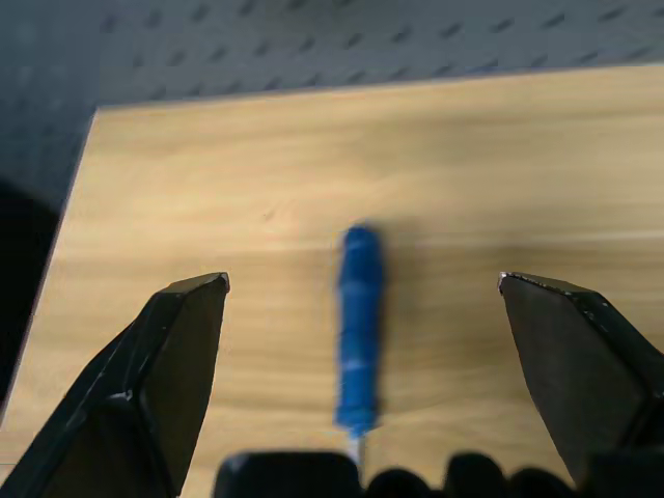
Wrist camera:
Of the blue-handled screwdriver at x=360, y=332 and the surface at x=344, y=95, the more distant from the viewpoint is the surface at x=344, y=95.
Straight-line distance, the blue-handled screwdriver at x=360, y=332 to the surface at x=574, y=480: 10.5 cm.
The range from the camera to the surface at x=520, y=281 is 9.7 cm.
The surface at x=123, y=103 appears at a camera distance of 26.7 cm.
